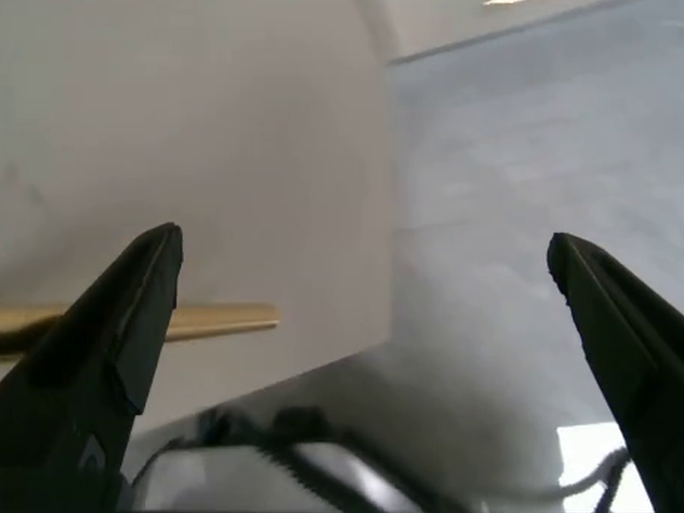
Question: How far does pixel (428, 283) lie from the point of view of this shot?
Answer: roughly 748 millimeters

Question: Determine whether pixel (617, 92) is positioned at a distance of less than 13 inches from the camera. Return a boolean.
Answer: false

